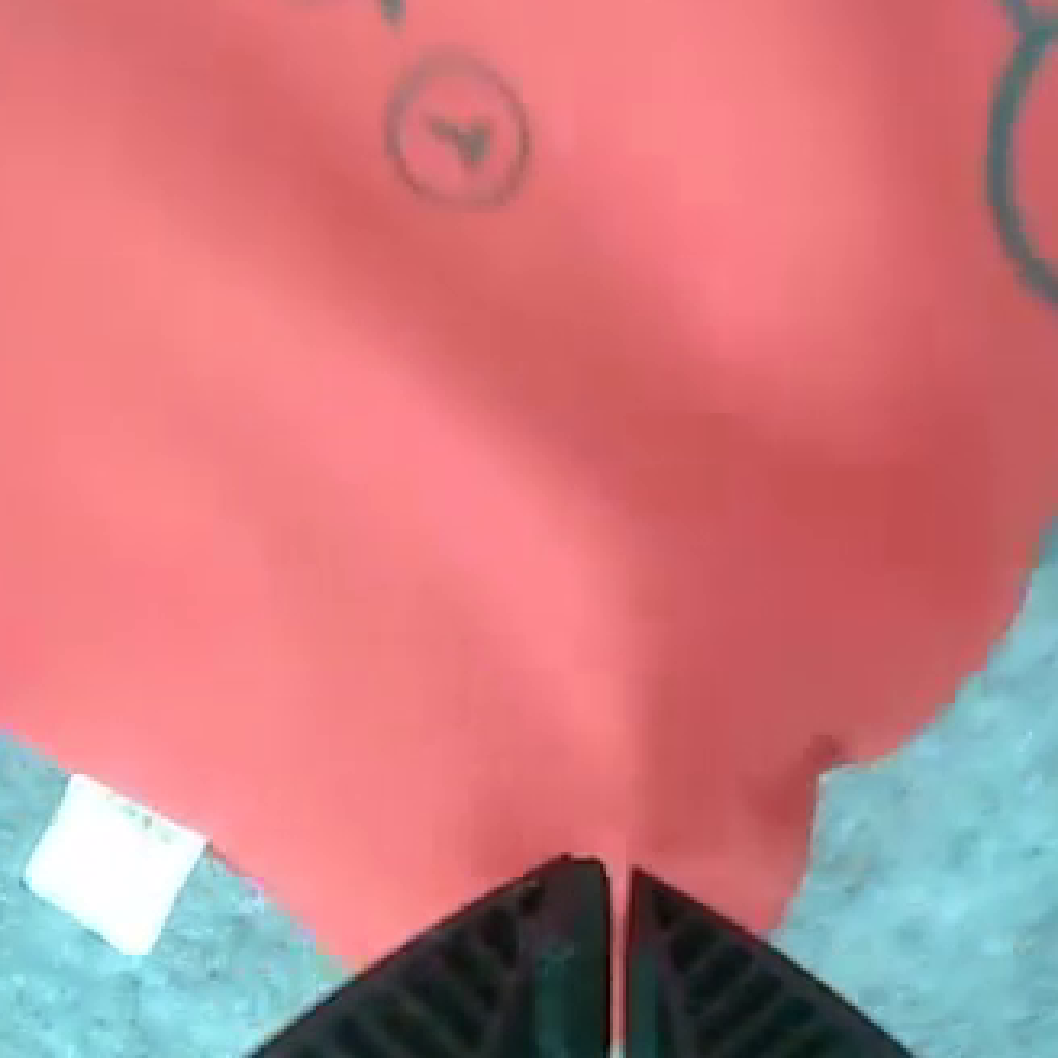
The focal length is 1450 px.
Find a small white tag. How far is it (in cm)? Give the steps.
Location: (117, 859)
Edge pixels: (41, 833), (174, 900)
Size in the image = √((174 - 41)² + (900 - 833)²) = 149 px
Actual size ≈ 1.9 cm
Distance from the camera = focal length · actual size / size in the image = 1450 · 1.9 / 149 = 18.5 cm
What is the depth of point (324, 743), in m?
0.17
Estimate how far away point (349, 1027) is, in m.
0.11
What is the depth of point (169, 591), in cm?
15.9
